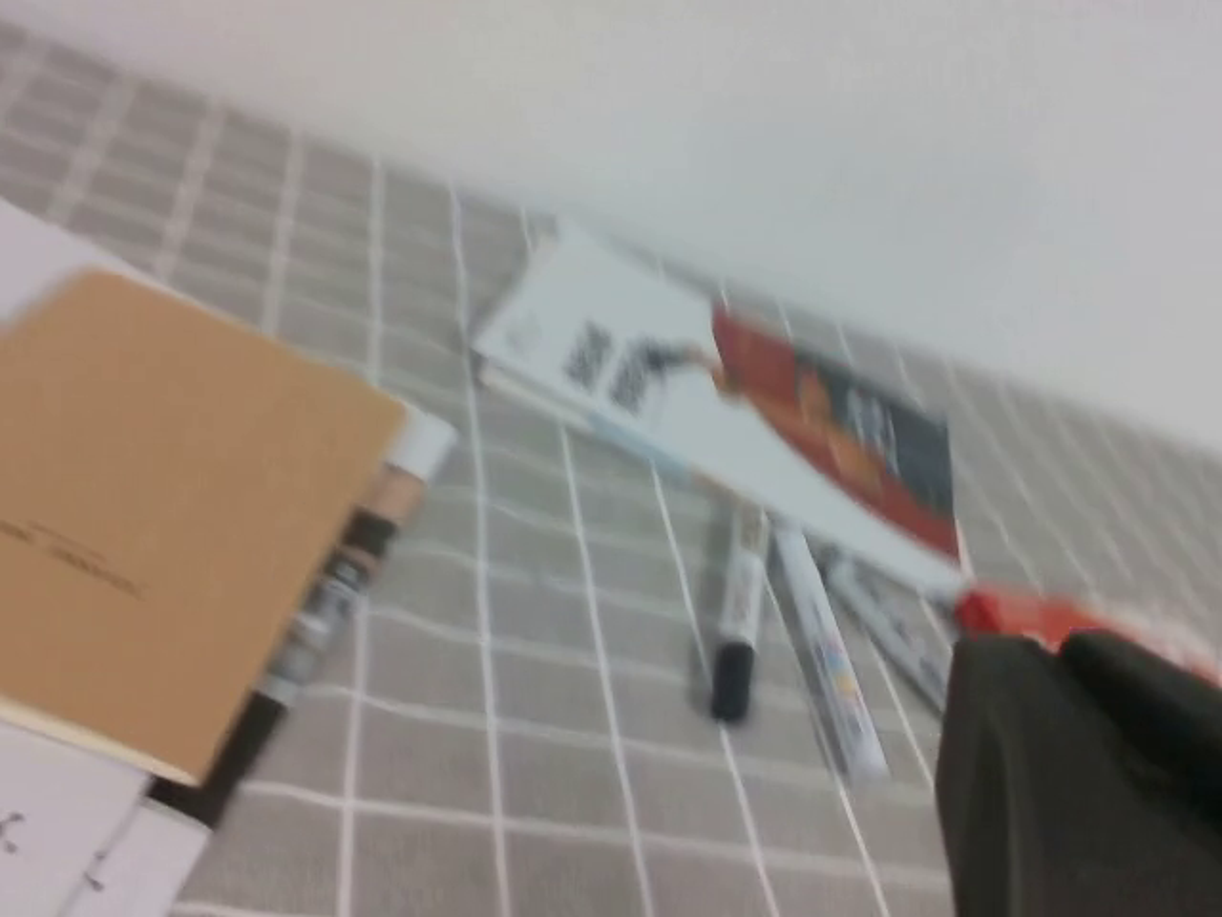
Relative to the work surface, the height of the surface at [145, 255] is zero centimetres.
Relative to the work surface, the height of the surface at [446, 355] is zero centimetres.
